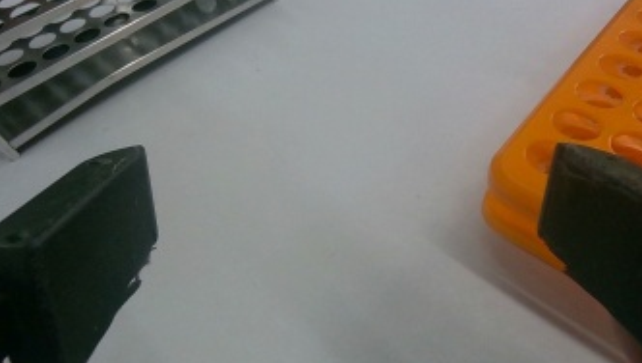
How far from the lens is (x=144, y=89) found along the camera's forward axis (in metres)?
0.305

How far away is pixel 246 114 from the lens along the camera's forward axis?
0.894 feet

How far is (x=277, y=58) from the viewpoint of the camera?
308mm

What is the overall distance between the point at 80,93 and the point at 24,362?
0.888 ft

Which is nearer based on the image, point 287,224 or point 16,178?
point 287,224

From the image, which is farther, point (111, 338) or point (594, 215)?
point (111, 338)

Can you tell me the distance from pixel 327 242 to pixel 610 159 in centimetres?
14.2

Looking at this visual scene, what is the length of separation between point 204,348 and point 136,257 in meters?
0.115

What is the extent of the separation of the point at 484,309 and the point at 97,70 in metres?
0.286

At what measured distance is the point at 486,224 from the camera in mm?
200

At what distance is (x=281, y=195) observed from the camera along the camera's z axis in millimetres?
227

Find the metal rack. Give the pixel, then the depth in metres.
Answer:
(82,22), 0.291 metres

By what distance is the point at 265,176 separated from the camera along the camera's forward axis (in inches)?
9.32

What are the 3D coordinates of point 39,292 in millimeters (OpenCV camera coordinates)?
(-40, 16, 59)

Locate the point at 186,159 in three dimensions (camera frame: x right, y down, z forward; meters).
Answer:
(-0.082, -0.014, 0.254)

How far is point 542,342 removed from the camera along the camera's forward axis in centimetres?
16.4

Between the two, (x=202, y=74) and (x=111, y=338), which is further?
(x=202, y=74)

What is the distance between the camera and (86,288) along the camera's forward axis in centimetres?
6.7
